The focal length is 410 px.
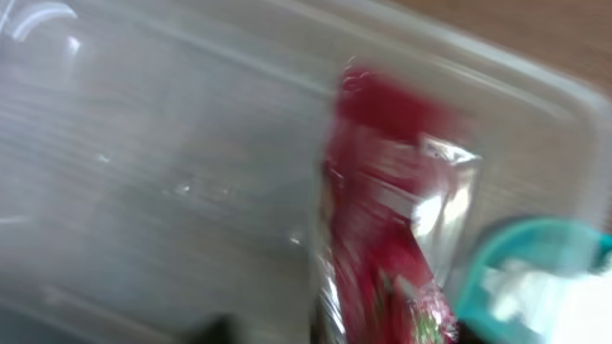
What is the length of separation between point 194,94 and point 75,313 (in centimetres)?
14.4

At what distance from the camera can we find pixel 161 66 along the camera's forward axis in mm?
249

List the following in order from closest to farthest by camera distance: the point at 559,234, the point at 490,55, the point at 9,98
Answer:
the point at 559,234
the point at 490,55
the point at 9,98

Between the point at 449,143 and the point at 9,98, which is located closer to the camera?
the point at 449,143

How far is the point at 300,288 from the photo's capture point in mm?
233

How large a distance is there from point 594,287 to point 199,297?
0.212 meters

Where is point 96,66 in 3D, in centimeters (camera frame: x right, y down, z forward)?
(-12.0, -6.1, 25.3)

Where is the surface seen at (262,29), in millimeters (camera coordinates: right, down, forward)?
(-24, -82, 244)

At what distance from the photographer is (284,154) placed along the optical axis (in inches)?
9.42

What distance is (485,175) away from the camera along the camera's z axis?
228mm

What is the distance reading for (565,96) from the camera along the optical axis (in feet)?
0.749

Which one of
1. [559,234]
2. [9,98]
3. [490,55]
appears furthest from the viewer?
[9,98]

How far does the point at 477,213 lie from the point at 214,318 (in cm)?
16.1

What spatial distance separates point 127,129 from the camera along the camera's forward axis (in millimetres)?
249

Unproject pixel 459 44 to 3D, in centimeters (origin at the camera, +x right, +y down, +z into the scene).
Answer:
(9.0, -7.5, 23.6)

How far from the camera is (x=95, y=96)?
252 mm

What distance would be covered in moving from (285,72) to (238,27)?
0.038m

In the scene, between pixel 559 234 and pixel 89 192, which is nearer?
pixel 559 234

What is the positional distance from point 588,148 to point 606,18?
0.079 m

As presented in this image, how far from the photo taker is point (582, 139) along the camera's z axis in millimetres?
226

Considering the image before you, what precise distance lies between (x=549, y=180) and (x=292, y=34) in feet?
0.561

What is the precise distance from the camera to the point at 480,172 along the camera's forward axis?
228 millimetres
